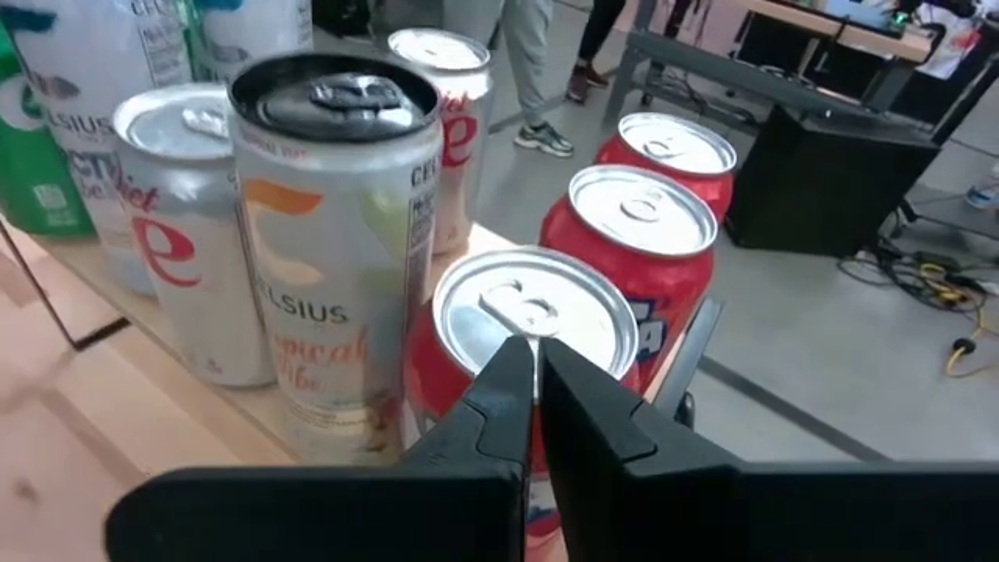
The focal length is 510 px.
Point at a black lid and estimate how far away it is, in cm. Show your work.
Pixel: (323, 99)
Edges: (230, 94), (437, 102)
Span in pixels = sqrt((437 - 230)^2 + (102 - 94)^2) = 207 px
Real span: about 5.2 cm
Distance = focal length * real span / span in pixels = 510 * 5.2 / 207 = 12.8 cm
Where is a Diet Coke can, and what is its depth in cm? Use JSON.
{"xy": [442, 53], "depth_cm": 26.4}
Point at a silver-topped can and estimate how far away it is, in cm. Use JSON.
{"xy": [178, 195], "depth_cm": 16.3}
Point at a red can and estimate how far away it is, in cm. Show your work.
Pixel: (629, 220)
Edges: (586, 169), (689, 320)
Span in pixels = sqrt((689 - 586)^2 + (320 - 169)^2) = 183 px
Real span: about 6.7 cm
Distance = focal length * real span / span in pixels = 510 * 6.7 / 183 = 18.7 cm
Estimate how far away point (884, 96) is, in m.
2.103
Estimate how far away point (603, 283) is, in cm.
14.3
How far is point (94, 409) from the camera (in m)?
0.368
